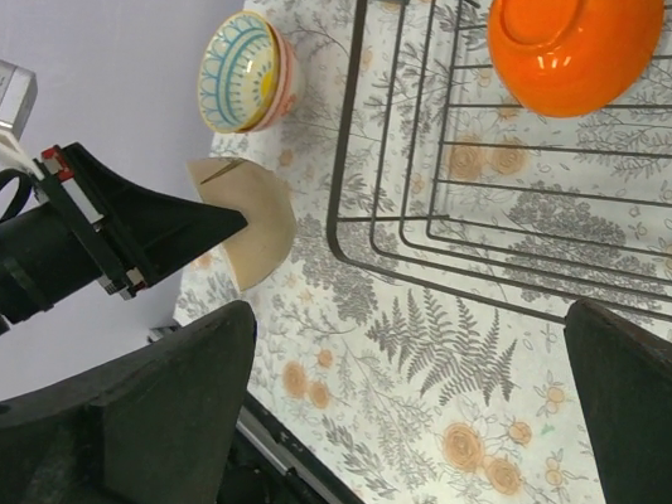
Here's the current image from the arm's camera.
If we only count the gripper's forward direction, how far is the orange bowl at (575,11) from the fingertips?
8.7 in
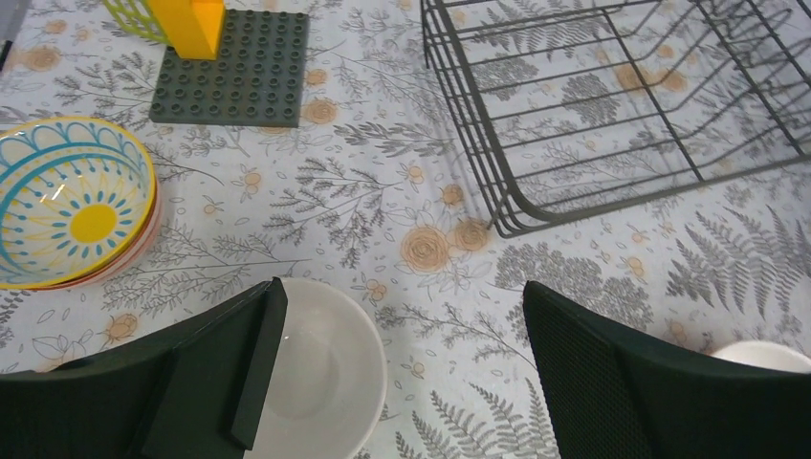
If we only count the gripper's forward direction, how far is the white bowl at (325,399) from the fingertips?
0.6 in
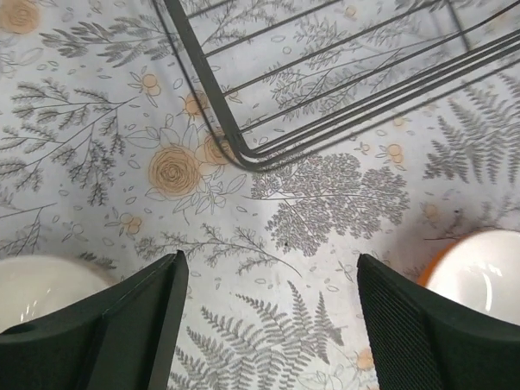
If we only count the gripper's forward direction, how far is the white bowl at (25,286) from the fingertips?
2.0 in
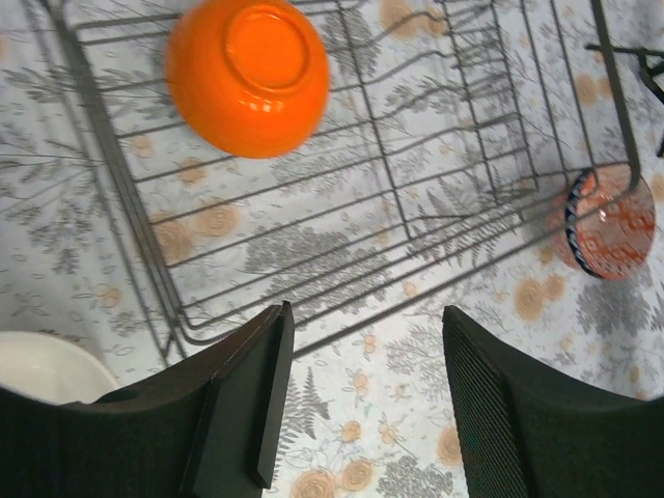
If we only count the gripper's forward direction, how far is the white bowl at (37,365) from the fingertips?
1.7 in
